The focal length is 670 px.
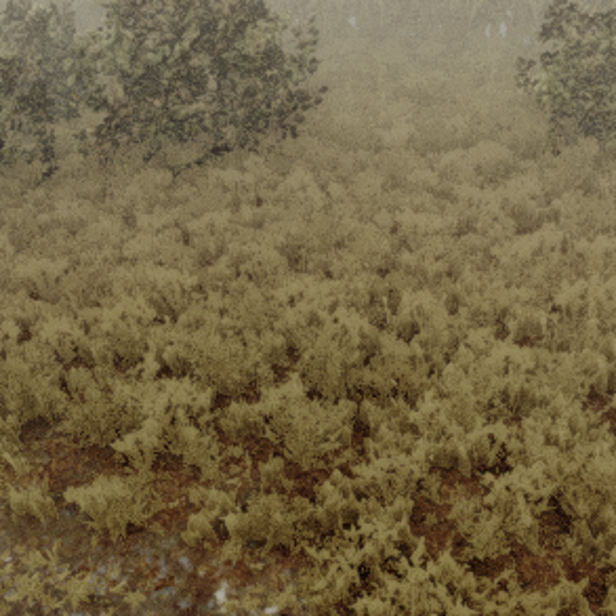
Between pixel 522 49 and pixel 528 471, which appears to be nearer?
pixel 528 471

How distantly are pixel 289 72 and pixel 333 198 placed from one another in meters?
2.41

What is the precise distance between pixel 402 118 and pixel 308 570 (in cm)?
983

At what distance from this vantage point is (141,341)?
718 centimetres

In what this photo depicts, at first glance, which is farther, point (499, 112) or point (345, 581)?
point (499, 112)

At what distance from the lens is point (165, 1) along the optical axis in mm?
10692

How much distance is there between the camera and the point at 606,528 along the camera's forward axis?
5184mm

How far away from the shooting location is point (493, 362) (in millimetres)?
6633

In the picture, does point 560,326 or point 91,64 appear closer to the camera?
point 560,326

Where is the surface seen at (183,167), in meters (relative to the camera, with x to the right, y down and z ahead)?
(-2.11, -2.34, 11.10)

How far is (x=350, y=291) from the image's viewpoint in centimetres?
799

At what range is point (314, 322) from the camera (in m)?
7.21

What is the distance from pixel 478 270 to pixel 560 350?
1.80m

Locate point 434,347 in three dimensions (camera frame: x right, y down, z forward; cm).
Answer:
(122, 41, 694)

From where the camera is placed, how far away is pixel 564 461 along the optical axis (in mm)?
5204

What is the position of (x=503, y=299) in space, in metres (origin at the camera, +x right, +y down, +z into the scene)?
(2.00, -0.08, 7.38)

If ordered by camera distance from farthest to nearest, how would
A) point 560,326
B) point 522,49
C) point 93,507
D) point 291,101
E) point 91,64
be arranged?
point 522,49 → point 291,101 → point 91,64 → point 560,326 → point 93,507

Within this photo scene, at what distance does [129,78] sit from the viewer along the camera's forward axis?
10631 millimetres

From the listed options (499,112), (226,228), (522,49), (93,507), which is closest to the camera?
(93,507)

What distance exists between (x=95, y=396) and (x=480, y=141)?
8.09 m

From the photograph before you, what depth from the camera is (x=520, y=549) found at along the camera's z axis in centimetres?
525

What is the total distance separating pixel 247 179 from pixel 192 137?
9.03 feet

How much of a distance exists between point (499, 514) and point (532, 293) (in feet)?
10.1
